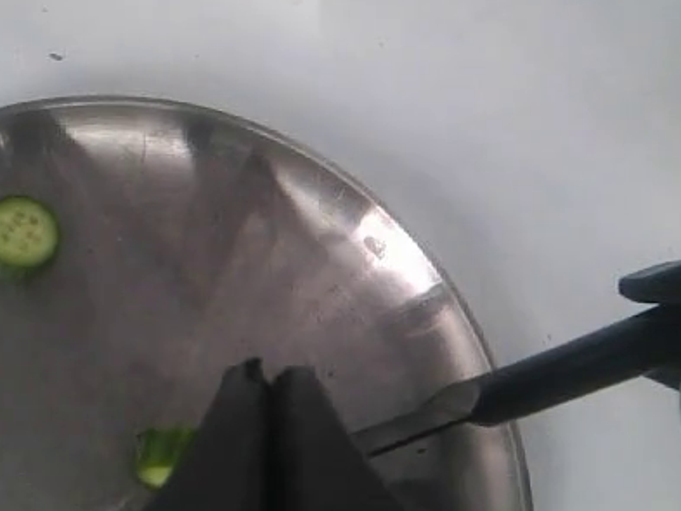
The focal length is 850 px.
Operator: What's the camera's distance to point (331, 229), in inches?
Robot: 12.7in
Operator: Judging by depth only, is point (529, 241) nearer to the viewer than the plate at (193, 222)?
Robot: Nope
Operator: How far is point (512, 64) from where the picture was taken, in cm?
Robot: 39.5cm
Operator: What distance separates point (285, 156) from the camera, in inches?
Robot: 12.5in
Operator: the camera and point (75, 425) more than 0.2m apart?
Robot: Yep
